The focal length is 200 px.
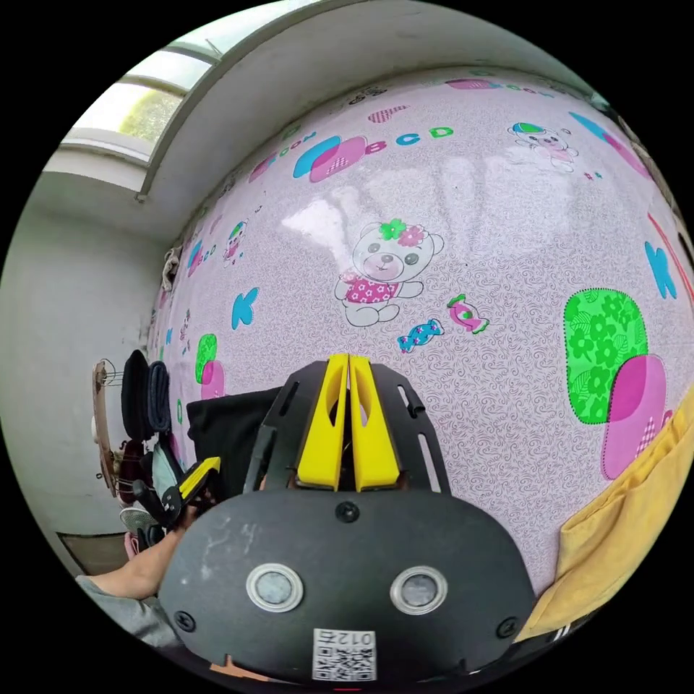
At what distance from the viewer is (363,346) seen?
1.219 feet

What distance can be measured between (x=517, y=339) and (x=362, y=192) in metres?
0.468

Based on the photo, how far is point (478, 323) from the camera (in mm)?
275

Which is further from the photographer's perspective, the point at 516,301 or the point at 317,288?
the point at 317,288

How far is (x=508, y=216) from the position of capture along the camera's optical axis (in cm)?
24.9

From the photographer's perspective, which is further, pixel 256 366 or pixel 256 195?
pixel 256 195

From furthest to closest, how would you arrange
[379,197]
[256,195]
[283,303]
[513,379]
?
[256,195] > [283,303] > [379,197] > [513,379]

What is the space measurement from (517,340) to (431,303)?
152 millimetres

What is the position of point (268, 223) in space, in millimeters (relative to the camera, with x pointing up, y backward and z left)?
(466, -606, 282)

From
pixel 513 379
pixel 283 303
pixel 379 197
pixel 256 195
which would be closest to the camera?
pixel 513 379

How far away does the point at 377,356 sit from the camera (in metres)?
0.355

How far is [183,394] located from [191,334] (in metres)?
0.319

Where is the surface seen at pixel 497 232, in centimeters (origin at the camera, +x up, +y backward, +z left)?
(21.4, -26.3, -26.1)

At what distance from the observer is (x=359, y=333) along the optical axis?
0.378 meters

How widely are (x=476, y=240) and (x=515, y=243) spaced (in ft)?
0.235

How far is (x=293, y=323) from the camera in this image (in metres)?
0.472

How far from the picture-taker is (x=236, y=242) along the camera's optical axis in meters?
0.721

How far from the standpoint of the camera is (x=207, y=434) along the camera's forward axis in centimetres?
63.9

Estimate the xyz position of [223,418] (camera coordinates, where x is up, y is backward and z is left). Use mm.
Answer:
(-209, -575, 404)

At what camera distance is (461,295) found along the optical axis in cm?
29.0

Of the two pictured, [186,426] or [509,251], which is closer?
[509,251]

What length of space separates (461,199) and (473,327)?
0.864ft

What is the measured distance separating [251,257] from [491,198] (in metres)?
0.709
